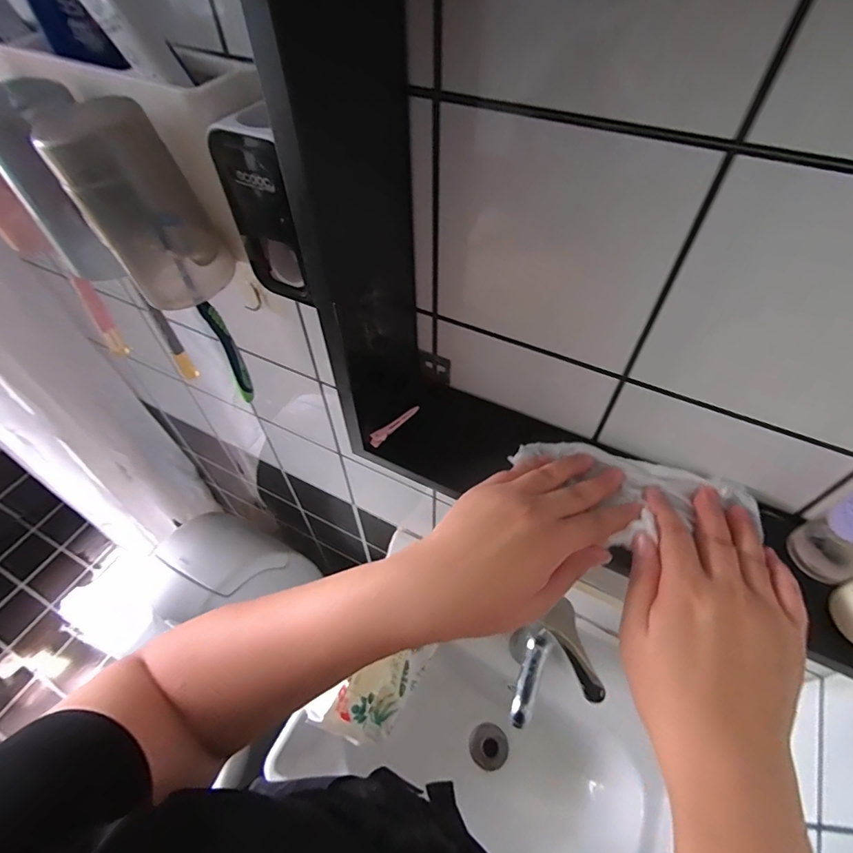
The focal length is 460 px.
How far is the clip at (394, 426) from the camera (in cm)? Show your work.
Endpoints: (371, 446), (417, 405)
Real size: about 5.3 cm
Size in the image = sqrt((417 - 371)^2 + (446 - 405)^2) = 62 px
Distance from the camera = focal length * real size / size in the image = 460 * 5.3 / 62 = 39.3 cm
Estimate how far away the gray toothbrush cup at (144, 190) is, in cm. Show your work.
Endpoints: (70, 103), (208, 300)
Real size: about 15.4 cm
Size in the image = sqrt((208 - 70)^2 + (300 - 103)^2) = 241 px
Distance from the camera = focal length * real size / size in the image = 460 * 15.4 / 241 = 29.4 cm
